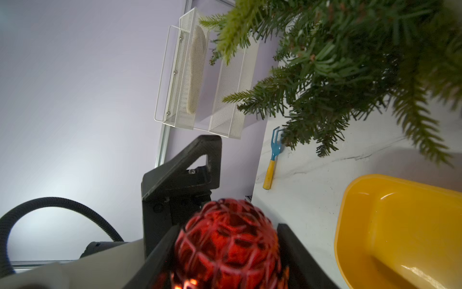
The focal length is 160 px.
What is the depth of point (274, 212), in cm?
53.1
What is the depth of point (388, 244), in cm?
25.2
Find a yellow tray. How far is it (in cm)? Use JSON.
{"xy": [398, 245], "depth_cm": 24.1}
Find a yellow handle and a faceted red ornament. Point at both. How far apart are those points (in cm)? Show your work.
Yellow handle: at (268, 179), depth ≈ 56.9 cm
Faceted red ornament: at (227, 245), depth ≈ 6.8 cm
Gap across the image ≈ 16.4 cm
Depth gap = 56.9 − 6.8 = 50.1 cm
Total distance = √(gap across the image² + depth gap²) = √(16.4² + 50.1²) = 52.7 cm
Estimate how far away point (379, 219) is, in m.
0.267
